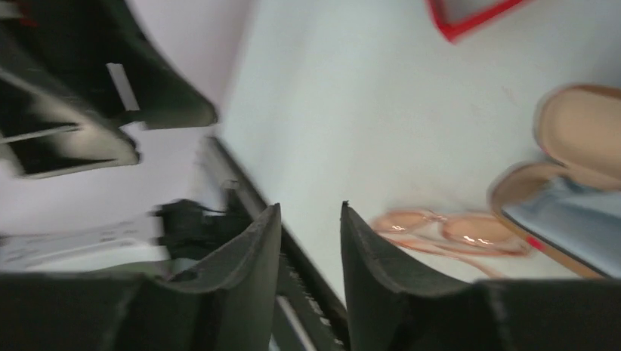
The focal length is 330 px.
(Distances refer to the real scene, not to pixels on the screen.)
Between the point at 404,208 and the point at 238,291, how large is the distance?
27.5 centimetres

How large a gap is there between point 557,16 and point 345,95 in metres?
0.211

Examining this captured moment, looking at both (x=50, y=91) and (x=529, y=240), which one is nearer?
(x=50, y=91)

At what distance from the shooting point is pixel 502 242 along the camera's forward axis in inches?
9.79

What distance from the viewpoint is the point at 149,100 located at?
0.224 meters

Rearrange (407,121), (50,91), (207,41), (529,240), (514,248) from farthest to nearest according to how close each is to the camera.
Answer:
(207,41), (407,121), (514,248), (529,240), (50,91)

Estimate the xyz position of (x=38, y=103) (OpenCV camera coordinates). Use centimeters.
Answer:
(-13.7, -3.6, 16.3)

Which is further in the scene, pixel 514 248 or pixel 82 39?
pixel 514 248

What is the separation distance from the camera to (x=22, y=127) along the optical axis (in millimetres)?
173

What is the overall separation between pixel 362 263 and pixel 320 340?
363mm

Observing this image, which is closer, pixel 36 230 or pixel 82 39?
pixel 82 39

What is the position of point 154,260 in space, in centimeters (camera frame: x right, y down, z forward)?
(-22.3, 12.2, 46.6)

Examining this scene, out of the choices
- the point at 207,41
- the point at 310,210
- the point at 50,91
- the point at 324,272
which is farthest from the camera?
the point at 207,41

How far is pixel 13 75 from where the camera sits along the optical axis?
15.6cm

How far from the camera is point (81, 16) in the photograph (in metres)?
0.211

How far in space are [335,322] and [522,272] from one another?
0.223 meters

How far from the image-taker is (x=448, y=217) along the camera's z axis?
0.284 m

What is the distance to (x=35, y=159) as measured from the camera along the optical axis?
18.1 cm

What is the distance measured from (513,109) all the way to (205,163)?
0.613 metres

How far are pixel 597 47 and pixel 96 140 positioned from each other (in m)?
0.308

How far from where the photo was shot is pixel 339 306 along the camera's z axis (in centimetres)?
38.4

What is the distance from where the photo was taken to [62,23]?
20.4 cm

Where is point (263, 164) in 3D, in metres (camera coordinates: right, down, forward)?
(-0.076, -0.018, 0.528)
